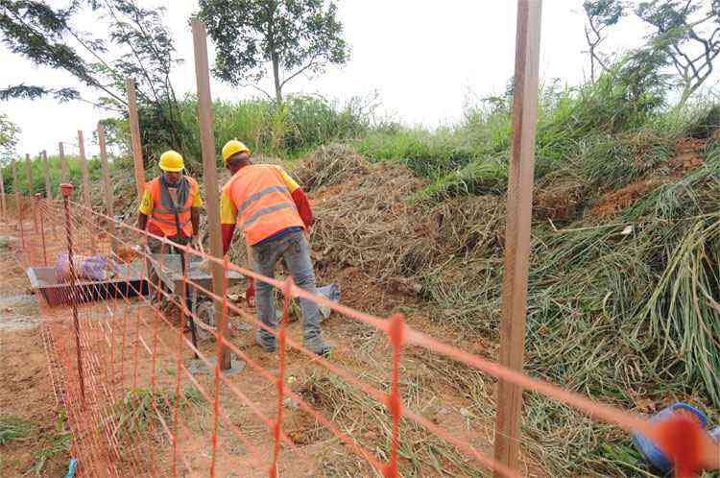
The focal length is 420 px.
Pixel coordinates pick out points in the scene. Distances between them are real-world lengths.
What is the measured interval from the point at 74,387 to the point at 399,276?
2.81 m

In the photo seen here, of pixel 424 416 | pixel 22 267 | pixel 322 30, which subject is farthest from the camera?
pixel 322 30

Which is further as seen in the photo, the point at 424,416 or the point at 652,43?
the point at 652,43

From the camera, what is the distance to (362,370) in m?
3.18

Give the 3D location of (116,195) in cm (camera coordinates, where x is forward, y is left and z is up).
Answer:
(962, 555, 100)

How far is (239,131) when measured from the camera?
351 inches

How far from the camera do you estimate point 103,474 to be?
210 cm

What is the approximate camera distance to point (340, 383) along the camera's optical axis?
2.78m

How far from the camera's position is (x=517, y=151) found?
1393 millimetres

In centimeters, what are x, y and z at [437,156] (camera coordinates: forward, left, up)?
(567, -104, 110)

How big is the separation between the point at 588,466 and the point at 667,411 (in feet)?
1.59

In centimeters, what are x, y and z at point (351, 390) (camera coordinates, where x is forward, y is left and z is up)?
(274, 5, -98)

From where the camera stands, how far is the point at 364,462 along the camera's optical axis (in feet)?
7.04

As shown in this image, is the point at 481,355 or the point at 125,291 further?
the point at 125,291

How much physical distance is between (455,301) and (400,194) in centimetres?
194

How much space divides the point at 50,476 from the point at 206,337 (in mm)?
1772

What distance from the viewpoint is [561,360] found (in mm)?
2902

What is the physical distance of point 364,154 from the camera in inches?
267

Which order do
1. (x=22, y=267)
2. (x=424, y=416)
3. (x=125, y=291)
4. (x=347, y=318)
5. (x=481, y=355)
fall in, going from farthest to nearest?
1. (x=22, y=267)
2. (x=125, y=291)
3. (x=347, y=318)
4. (x=481, y=355)
5. (x=424, y=416)

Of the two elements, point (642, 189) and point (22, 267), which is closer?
point (642, 189)

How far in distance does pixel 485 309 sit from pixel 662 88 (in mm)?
3308

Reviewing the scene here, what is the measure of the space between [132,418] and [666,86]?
5818 mm

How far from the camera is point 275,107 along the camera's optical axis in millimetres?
9609
